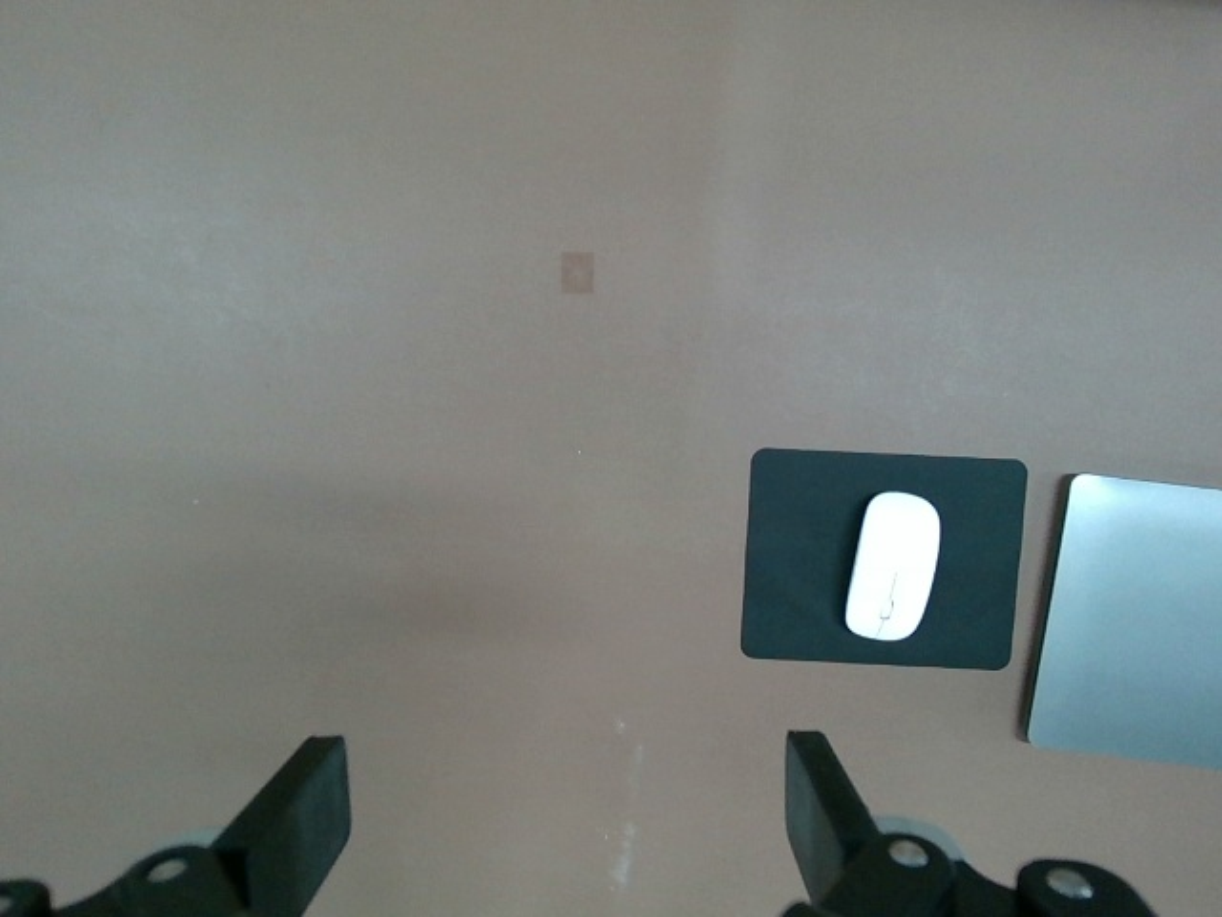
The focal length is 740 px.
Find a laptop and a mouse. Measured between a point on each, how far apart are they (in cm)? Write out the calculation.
Laptop: at (1138, 621), depth ~ 55.7 cm
Mouse: at (894, 564), depth ~ 55.1 cm
Difference in the image plane ~ 19.4 cm
Depth difference = 55.7 - 55.1 = 0.6 cm
Distance = sqrt(difference in the image plane**2 + depth difference**2) = sqrt(19.4**2 + 0.6**2) = 19.4 cm
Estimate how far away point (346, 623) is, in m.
0.582
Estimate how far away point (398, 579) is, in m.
0.577
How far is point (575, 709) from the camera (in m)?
0.582
